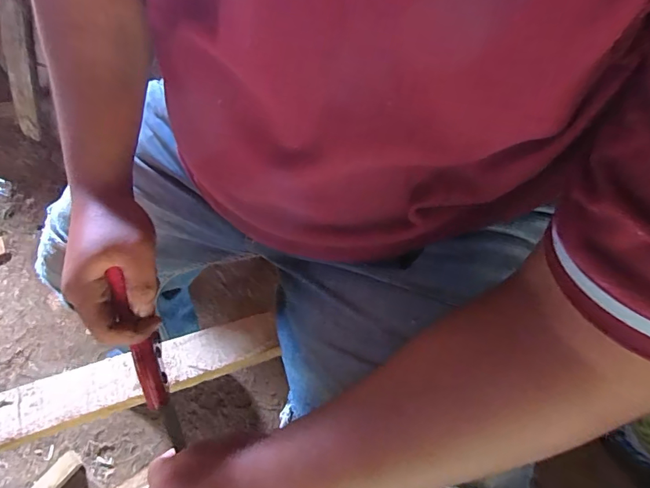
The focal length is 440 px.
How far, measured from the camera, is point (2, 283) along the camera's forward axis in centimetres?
106.0

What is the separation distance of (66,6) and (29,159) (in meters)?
1.066

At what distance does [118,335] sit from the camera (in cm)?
32.7

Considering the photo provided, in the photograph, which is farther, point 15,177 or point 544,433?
point 15,177

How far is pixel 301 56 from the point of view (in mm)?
236

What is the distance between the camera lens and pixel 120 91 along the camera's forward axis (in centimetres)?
35.0

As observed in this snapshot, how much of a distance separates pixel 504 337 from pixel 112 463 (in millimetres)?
1007

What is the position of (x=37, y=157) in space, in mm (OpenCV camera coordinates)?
(-817, -245, 1168)

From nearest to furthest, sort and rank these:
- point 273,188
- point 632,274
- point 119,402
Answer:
point 632,274 → point 273,188 → point 119,402

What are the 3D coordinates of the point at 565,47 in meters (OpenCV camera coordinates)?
(0.081, -0.067, 0.163)

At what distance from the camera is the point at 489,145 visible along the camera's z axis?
9.11 inches

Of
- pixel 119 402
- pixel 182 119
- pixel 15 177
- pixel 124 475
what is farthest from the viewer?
pixel 15 177

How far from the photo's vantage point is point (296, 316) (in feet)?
1.370

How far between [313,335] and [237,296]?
2.286 ft

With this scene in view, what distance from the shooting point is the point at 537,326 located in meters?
0.228

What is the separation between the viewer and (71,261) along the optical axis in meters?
0.325

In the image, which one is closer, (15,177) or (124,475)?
(124,475)

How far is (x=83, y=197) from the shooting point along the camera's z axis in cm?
34.0

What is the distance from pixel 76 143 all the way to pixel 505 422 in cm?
35.3

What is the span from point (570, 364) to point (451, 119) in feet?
0.414

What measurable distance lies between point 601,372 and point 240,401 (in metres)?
0.879

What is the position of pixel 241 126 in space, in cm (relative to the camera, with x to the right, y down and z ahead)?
(-5.4, -7.5, 27.8)

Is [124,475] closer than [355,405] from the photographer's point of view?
No
